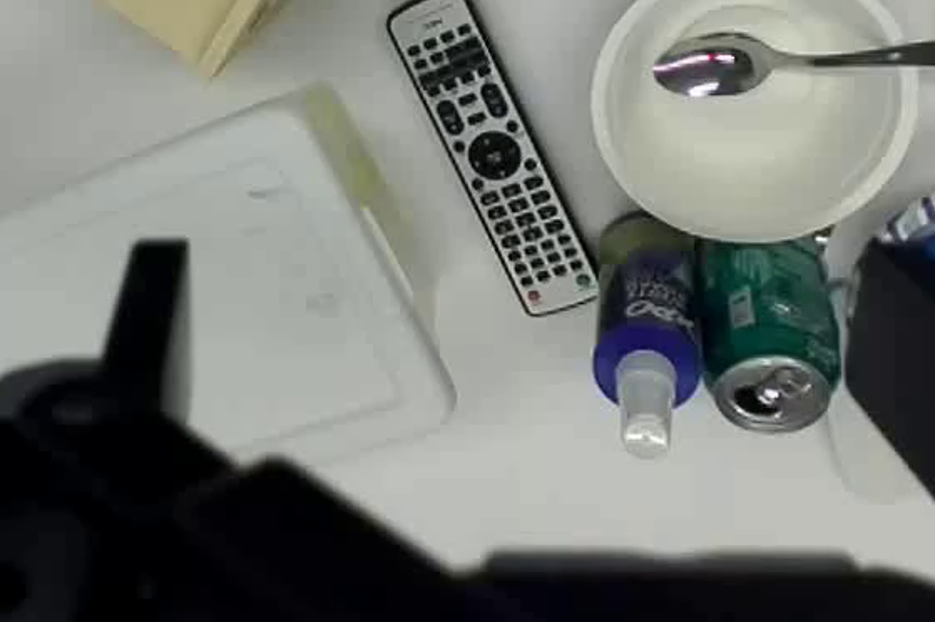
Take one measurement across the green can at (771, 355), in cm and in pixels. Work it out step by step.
Physical size ≈ 9.1 cm
Edge pixels: (765, 244), (776, 429)
Size in pixels = √((776 − 765)² + (429 − 244)²) = 185 px
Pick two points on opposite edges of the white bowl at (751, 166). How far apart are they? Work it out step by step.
Physical size ≈ 15.1 cm
Edge pixels: (592, 98), (915, 98)
Size in pixels = 915 − 592 = 323 px
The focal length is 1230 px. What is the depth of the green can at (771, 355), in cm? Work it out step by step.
Distance from the camera = focal length × physical size / size in pixels = 1230 × 9.1 / 185 = 60.5 cm
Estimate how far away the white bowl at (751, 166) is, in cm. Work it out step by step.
Distance from the camera = focal length × physical size / size in pixels = 1230 × 15.1 / 323 = 57.5 cm
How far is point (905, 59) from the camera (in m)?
0.584
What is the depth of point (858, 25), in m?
0.604
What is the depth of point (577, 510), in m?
0.793
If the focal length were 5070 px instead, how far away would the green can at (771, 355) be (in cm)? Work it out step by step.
Distance from the camera = focal length × physical size / size in pixels = 5070 × 9.1 / 185 = 249.4 cm
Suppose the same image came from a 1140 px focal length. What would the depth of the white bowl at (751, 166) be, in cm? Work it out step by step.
Distance from the camera = focal length × physical size / size in pixels = 1140 × 15.1 / 323 = 53.3 cm
